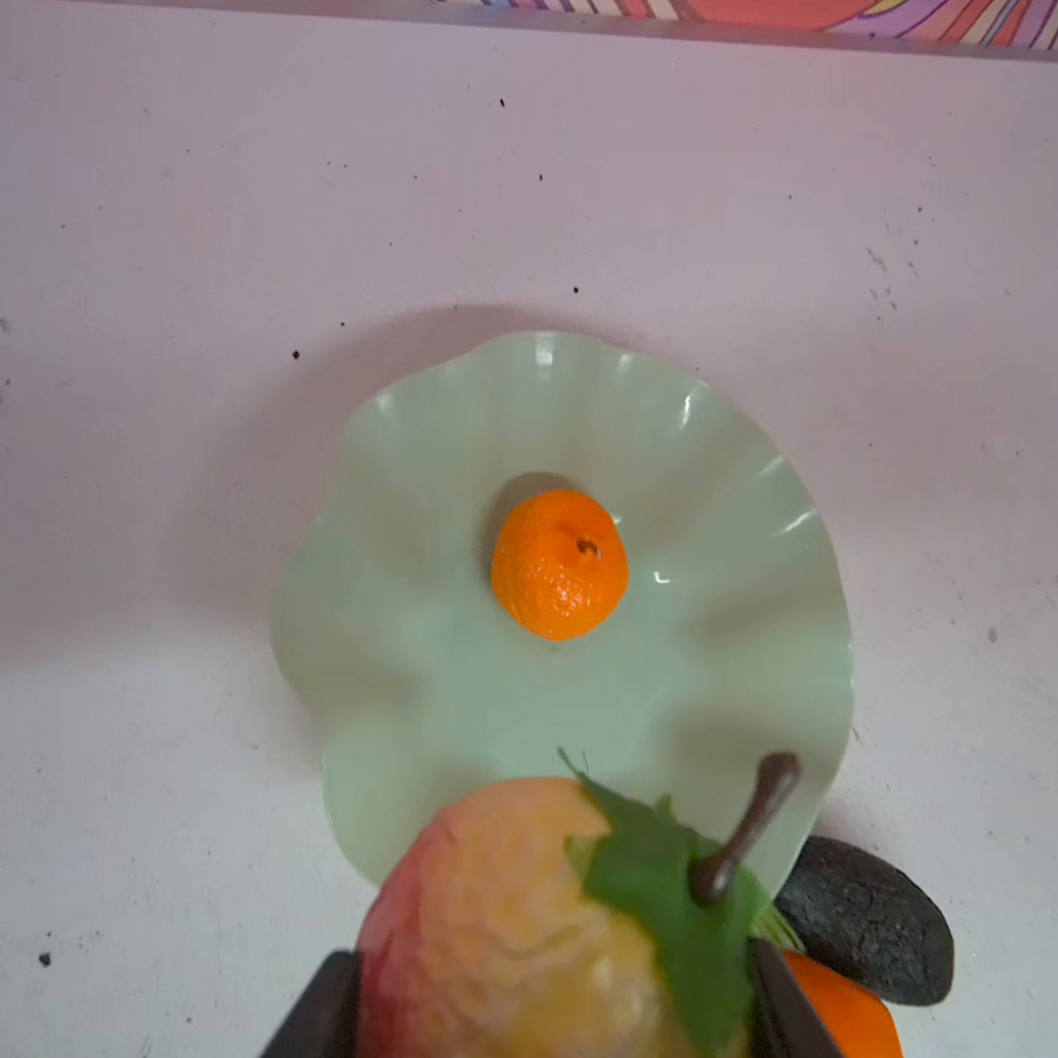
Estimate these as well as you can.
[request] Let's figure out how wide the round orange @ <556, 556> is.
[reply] 5.7 cm
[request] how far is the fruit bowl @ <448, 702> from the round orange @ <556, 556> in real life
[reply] 7.6 cm
